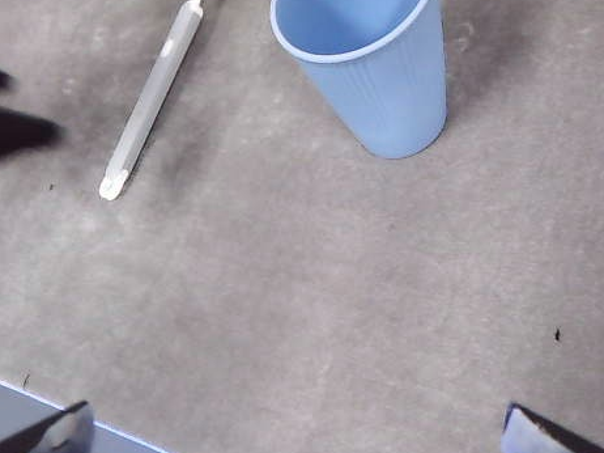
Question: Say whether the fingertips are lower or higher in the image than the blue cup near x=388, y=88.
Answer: In the image, the fingertips appear lower than the blue cup near x=388, y=88.

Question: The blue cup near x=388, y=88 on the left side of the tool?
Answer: no

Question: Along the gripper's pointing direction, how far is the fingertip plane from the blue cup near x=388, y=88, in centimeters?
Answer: 19.1 centimeters or so.

